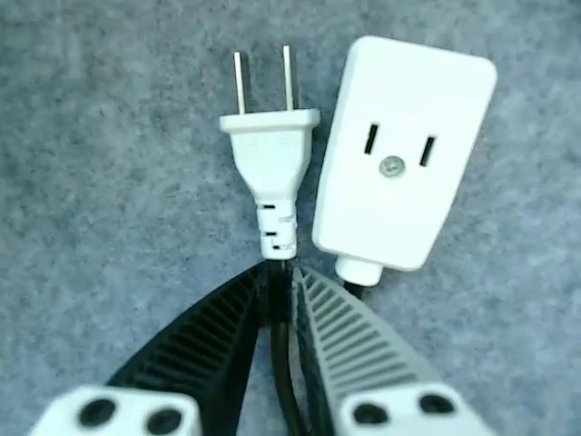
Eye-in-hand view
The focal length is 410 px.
- the spot at pixel (227, 248) distance from viewpoint: 0.108 m
- larger camera distance the spot at pixel (10, 268) or the spot at pixel (540, 131): the spot at pixel (10, 268)
- viewer distance to the spot at pixel (519, 192): 0.099 m
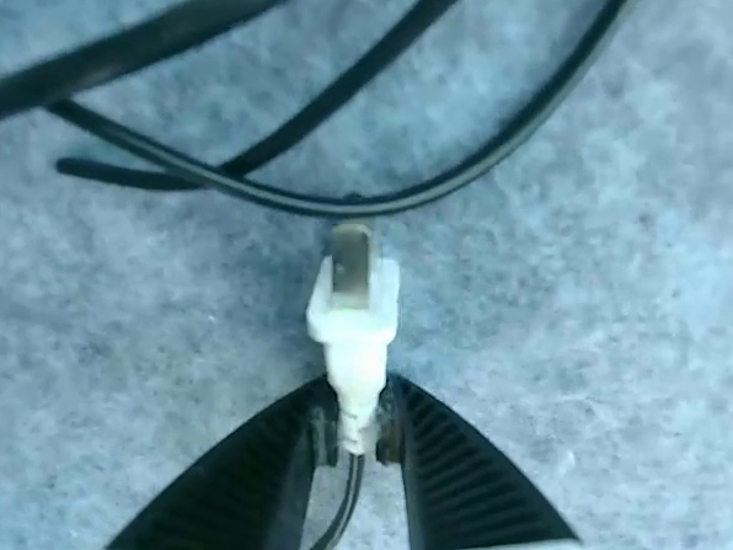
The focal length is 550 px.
- the spot at pixel (21, 202) distance from viewpoint: 0.115 m
- larger camera distance the spot at pixel (324, 153) or the spot at pixel (233, 386): the spot at pixel (233, 386)
- viewer distance to the spot at pixel (54, 528): 0.162 m
